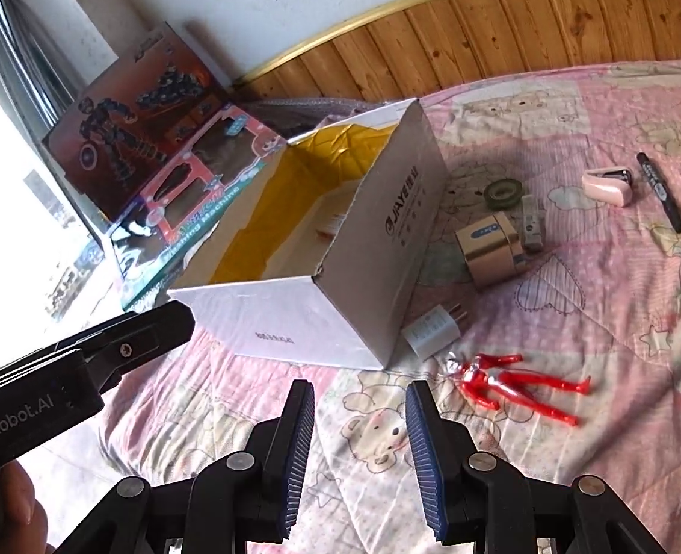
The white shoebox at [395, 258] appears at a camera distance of three hundred thirty-eight millimetres.
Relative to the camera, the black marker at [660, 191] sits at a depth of two hundred sixty-two millimetres.
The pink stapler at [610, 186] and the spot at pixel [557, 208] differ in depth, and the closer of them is the pink stapler at [610, 186].
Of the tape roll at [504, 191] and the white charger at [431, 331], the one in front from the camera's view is the white charger.
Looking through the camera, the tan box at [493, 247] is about two hundred ninety-six millimetres away.
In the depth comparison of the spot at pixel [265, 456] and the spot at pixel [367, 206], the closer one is the spot at pixel [265, 456].
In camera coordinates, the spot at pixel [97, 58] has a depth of seven hundred forty-four millimetres.
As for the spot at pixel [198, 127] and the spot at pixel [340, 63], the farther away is the spot at pixel [198, 127].
